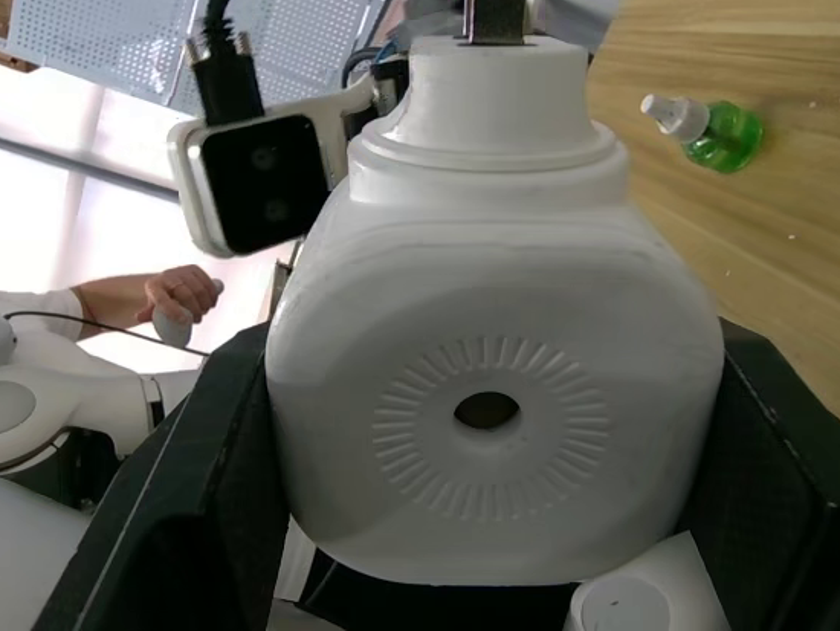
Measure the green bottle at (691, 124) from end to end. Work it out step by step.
Real size ≈ 8.8 cm
Edges: (642, 107), (758, 149)
Size in the image = √((758 - 642)² + (149 - 107)²) = 123 px
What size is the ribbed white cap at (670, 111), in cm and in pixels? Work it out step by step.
Real size ≈ 4.5 cm
Edges: (645, 97), (704, 130)
Size in the image = √((704 - 645)² + (130 - 97)²) = 68 px
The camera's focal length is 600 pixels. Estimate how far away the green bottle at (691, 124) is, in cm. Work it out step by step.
Depth = focal length · real size / size in the image = 600 · 8.8 / 123 = 42.9 cm
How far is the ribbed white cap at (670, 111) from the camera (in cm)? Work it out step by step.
Depth = focal length · real size / size in the image = 600 · 4.5 / 68 = 39.7 cm
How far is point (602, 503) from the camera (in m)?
0.079
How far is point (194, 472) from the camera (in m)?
0.060
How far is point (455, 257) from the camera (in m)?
0.066
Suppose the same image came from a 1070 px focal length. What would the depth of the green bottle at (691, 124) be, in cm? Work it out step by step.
Depth = focal length · real size / size in the image = 1070 · 8.8 / 123 = 76.6 cm
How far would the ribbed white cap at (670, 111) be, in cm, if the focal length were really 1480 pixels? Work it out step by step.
Depth = focal length · real size / size in the image = 1480 · 4.5 / 68 = 97.9 cm
